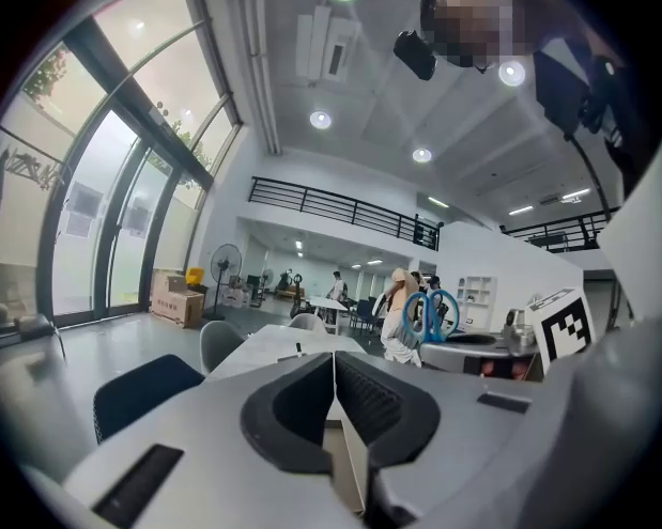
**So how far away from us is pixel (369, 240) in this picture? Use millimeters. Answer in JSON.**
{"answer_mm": 4062}

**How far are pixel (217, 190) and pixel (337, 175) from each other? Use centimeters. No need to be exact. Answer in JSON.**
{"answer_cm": 300}

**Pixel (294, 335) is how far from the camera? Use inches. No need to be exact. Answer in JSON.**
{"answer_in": 36}

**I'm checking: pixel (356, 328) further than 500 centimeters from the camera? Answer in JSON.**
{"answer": false}

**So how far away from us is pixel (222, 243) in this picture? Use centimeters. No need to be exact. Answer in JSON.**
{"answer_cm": 321}

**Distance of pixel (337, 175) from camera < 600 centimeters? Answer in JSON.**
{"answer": true}

